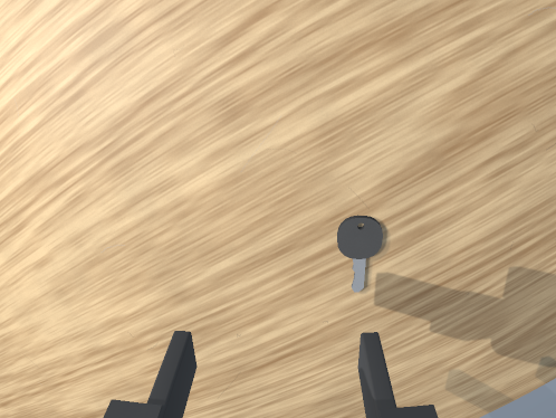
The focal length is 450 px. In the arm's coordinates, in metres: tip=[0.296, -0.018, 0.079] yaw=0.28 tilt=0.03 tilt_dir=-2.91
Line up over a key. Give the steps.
Key: at (360, 244)
Spot straight below the gripper: (288, 241)
Offset right in the picture ≈ 0.041 m
Offset up in the picture ≈ 0.001 m
Picture right, in the arm's axes = (cos(yaw), sin(yaw)) = (cos(0.28), sin(0.28)) = (0.961, 0.276)
Picture up, in the arm's axes = (-sin(yaw), cos(yaw)) = (-0.276, 0.961)
Move = offset right × picture right + offset up × picture up = 0.041 × (0.961, 0.276) + 0.001 × (-0.276, 0.961) = (0.039, 0.012) m
Target = tip + move = (0.296, -0.018) + (0.039, 0.012) = (0.335, -0.006) m
Distance to move = √(0.039² + 0.012²) = 0.041 m
Lined up to begin with (within 0.02 m)? 0.041 ≥ 0.02, so no
